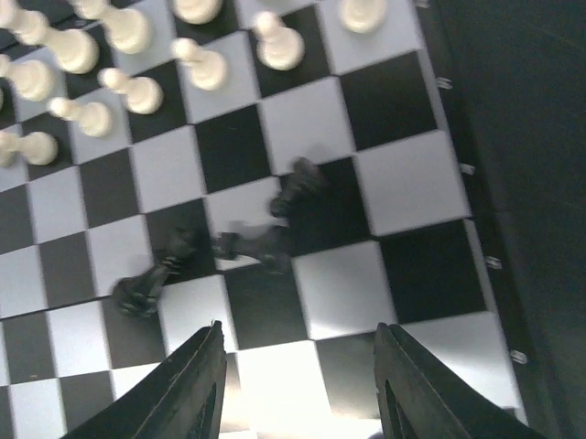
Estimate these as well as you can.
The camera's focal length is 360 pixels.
Please estimate the fingertips' distance from the board at x=412, y=183. [centimetres] Reply in plain English. Looks like 7.0 centimetres.
